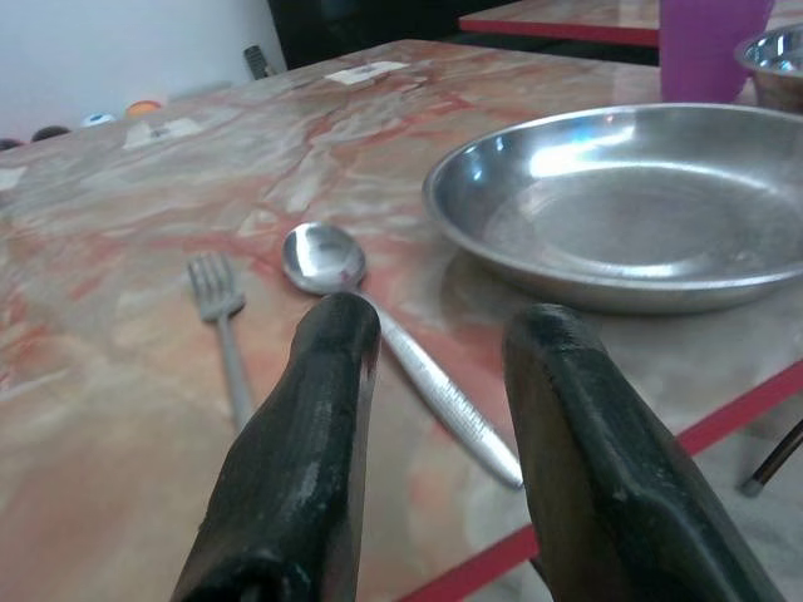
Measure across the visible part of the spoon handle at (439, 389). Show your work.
Actual span ≈ 1.3 cm
Opposite edges: (425, 403), (450, 380)
Apparent span = √((450 − 425)² + (403 − 380)²) = 34 px
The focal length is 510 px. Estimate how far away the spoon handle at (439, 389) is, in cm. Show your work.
Distance = focal length × actual span / apparent span = 510 × 1.3 / 34 = 19.5 cm
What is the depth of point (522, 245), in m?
0.250
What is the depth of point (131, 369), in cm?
23.4
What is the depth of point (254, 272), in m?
0.288
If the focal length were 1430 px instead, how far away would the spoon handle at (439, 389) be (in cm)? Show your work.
Distance = focal length × actual span / apparent span = 1430 × 1.3 / 34 = 54.7 cm
